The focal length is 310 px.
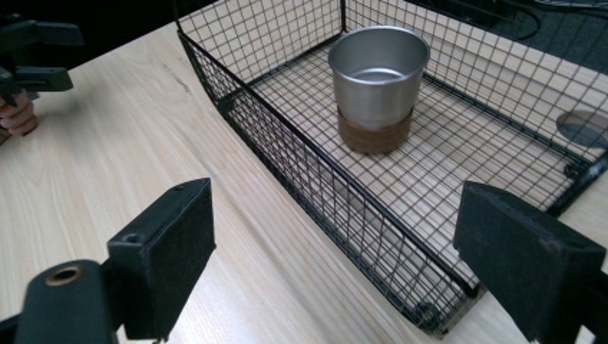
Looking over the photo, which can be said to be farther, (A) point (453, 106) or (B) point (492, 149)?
(A) point (453, 106)

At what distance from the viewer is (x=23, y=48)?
0.362 m

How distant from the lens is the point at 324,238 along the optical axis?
0.847ft

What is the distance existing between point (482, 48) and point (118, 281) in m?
0.432

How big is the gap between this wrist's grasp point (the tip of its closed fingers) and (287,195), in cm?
17.8

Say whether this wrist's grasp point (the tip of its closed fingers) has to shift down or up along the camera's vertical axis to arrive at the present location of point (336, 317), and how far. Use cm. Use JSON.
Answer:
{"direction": "down", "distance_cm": 9.7}

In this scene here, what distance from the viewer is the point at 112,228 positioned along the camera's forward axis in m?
0.293

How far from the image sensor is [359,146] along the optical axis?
0.295 meters

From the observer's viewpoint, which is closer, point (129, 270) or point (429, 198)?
point (129, 270)

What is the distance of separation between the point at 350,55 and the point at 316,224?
0.155 metres

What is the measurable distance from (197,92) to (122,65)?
0.164m

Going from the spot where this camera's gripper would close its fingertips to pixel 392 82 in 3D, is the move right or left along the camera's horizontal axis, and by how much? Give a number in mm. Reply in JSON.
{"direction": "right", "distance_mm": 55}

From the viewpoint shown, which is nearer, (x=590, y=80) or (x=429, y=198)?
(x=429, y=198)

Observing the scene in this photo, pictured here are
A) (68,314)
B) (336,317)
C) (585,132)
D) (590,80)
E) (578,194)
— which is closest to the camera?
(68,314)

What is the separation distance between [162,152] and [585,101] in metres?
0.434

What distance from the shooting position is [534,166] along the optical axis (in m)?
0.269

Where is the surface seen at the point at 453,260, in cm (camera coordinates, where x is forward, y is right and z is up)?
(23.2, 11.2, -6.6)

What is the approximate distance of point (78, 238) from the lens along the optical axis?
0.956 feet

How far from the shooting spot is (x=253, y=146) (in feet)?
1.068

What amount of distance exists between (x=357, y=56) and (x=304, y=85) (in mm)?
103

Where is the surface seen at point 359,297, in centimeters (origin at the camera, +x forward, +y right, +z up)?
(22.7, 4.1, -9.2)

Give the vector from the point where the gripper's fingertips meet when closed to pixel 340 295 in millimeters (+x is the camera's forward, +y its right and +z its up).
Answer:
(117, 18, -85)

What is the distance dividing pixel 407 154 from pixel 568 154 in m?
0.135

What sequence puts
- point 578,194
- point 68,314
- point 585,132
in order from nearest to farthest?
point 68,314
point 578,194
point 585,132

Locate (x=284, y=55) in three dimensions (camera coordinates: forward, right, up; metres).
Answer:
(0.424, -0.026, 0.159)

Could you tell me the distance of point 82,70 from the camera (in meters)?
0.475

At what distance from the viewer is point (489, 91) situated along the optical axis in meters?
0.326
